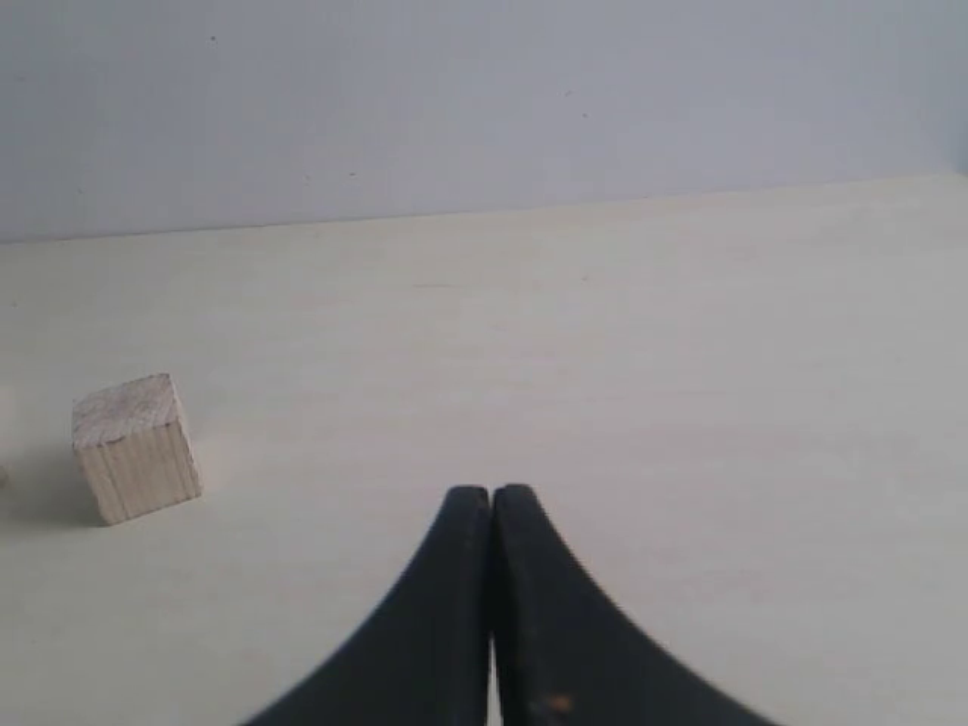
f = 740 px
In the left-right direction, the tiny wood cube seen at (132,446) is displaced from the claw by 17 cm to the left.
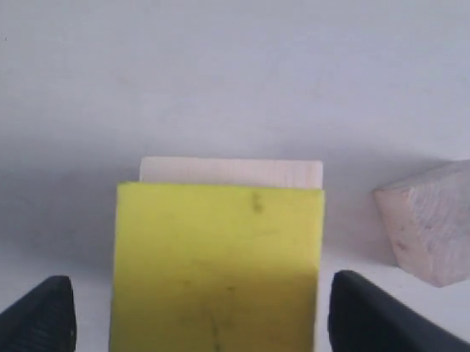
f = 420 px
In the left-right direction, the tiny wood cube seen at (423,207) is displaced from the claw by 11 cm to the right.
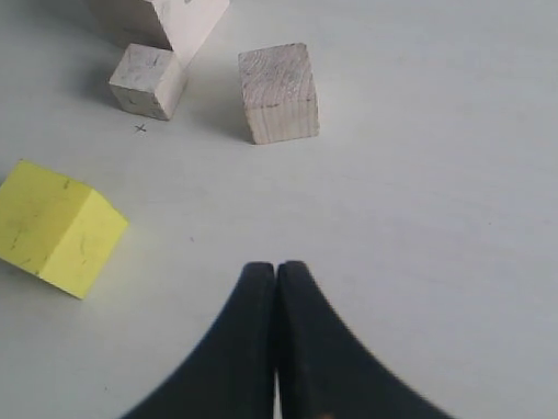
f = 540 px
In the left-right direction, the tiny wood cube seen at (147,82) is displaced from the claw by 9 cm to the left.
